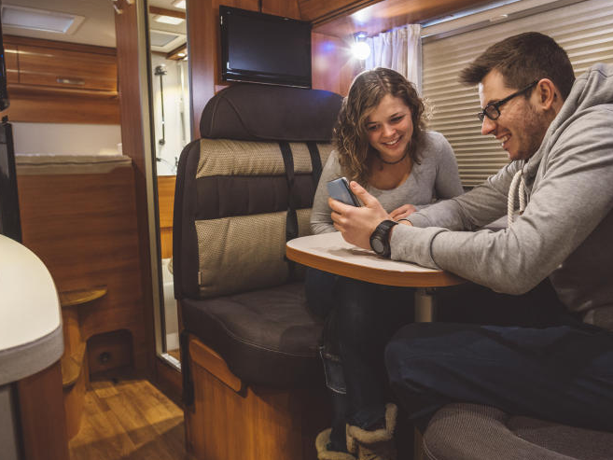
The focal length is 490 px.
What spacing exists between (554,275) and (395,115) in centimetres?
95

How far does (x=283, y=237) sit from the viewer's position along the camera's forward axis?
212 cm

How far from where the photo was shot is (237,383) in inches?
67.2

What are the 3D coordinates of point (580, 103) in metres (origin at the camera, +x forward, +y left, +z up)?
(1.05, -0.61, 0.28)

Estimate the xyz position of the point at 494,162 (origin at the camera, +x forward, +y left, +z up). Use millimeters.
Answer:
(2412, -940, 336)

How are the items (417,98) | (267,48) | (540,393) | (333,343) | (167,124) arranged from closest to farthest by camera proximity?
(540,393) < (333,343) < (417,98) < (267,48) < (167,124)

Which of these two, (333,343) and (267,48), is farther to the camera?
(267,48)

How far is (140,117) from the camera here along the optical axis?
280 centimetres

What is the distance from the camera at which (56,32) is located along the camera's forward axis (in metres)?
4.41

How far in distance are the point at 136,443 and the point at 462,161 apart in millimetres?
2061

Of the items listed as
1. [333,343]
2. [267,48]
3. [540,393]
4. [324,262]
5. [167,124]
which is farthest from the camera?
[167,124]

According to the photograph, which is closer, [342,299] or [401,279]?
[401,279]

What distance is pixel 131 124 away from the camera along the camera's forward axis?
2.95 meters

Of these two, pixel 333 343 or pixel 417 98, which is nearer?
pixel 333 343

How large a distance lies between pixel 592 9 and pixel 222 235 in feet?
5.88

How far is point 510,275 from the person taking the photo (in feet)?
3.27

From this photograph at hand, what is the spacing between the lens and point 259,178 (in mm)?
2116

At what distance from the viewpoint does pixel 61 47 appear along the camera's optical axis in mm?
4620

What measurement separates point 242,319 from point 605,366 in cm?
110

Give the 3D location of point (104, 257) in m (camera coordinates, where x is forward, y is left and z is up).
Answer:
(2.86, 1.14, -0.16)

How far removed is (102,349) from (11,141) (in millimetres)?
1554

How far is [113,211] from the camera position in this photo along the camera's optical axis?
2870 mm

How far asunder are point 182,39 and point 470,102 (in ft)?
9.38
